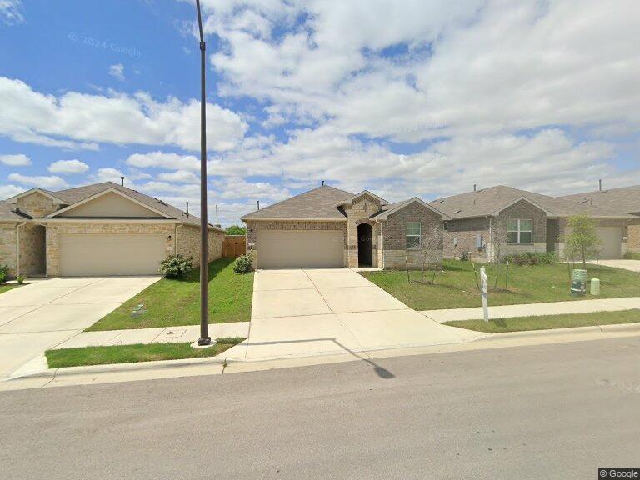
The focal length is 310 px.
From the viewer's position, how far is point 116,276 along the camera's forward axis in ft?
52.5

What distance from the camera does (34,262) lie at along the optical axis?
16656 mm

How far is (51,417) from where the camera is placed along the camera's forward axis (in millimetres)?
4324

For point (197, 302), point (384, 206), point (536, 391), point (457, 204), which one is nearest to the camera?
point (536, 391)

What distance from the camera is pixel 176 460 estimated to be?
3.42 m

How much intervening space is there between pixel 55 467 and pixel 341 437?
3.19 m

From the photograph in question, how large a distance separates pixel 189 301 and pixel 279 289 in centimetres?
358

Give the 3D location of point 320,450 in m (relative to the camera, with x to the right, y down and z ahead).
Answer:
(0.00, 2.43, 3.53)

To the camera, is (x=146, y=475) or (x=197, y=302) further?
(x=197, y=302)

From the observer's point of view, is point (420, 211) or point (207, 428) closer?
point (207, 428)

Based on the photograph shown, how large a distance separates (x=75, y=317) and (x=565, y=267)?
79.4 feet

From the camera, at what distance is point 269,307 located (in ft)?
34.8

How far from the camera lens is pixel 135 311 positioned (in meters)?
9.43

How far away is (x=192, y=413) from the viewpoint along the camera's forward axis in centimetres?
435

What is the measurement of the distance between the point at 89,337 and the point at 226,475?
670 cm

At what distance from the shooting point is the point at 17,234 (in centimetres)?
1570

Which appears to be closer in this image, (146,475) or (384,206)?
(146,475)

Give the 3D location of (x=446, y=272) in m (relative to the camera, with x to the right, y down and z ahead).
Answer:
(6.94, 1.76, 16.80)

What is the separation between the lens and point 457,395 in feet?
15.5

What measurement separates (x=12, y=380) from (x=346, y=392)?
6057 mm

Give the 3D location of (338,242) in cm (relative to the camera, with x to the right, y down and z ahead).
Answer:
(118, 18, 1927)

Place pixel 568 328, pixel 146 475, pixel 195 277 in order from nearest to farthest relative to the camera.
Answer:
pixel 146 475 < pixel 568 328 < pixel 195 277

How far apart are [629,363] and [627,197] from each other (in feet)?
104
